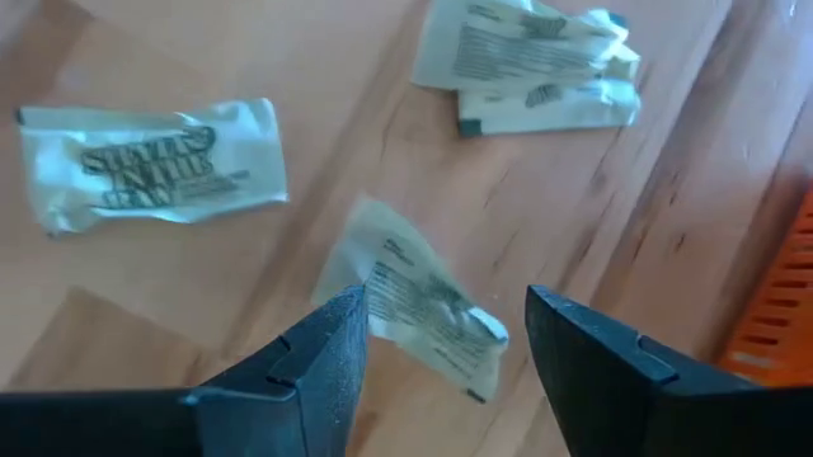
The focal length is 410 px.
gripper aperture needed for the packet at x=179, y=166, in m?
The packet at x=179, y=166 is roughly 0.028 metres across.
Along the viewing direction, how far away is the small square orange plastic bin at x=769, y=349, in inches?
From the viewpoint of this photo, the small square orange plastic bin at x=769, y=349 is 5.4 inches away.
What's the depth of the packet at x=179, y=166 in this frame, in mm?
From where the picture was taken, the packet at x=179, y=166 is about 109 millimetres away.
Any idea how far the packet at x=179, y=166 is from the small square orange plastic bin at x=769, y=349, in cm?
The distance of the packet at x=179, y=166 from the small square orange plastic bin at x=769, y=349 is about 19.2 centimetres.
